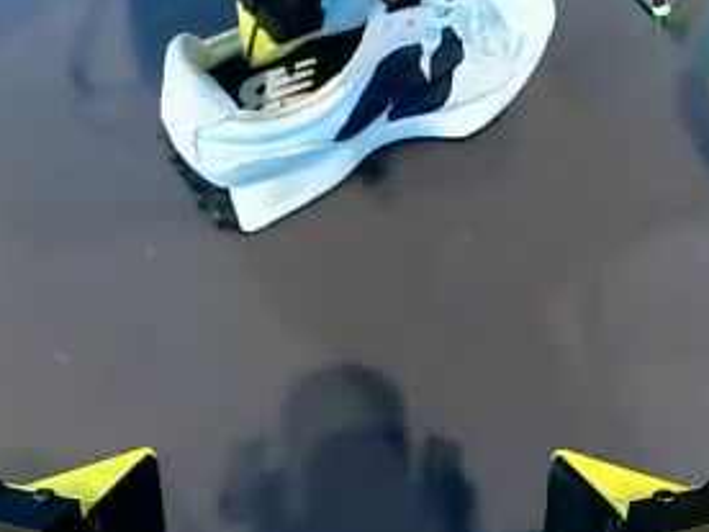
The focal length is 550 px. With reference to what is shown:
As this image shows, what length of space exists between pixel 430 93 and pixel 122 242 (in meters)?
0.215

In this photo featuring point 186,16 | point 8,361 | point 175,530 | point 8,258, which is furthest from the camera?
point 186,16

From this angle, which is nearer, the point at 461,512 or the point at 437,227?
the point at 461,512

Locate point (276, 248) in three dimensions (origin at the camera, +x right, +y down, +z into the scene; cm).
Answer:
(-4.8, -1.1, 32.8)

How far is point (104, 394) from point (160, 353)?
0.146 ft

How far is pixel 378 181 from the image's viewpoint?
0.344 m

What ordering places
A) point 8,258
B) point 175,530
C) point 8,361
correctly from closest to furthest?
point 175,530 < point 8,361 < point 8,258

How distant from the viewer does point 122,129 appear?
0.360 meters

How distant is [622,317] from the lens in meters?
0.312

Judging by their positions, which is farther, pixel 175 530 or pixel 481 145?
pixel 481 145

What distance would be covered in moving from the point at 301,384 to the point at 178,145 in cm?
14.7

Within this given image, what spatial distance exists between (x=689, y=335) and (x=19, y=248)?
459mm

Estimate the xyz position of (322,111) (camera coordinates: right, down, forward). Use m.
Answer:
(-0.017, -0.079, 0.270)

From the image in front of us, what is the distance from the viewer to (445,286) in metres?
0.319

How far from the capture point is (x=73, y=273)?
322mm

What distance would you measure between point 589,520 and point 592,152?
0.318m

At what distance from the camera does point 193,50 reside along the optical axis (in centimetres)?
24.9

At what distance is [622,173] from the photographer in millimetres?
347

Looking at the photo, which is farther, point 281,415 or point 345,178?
point 345,178

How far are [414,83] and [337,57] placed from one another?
0.051 metres

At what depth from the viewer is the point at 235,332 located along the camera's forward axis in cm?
31.0

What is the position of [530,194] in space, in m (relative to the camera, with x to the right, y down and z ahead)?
(0.115, -0.047, 0.341)

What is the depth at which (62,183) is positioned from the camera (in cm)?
34.6
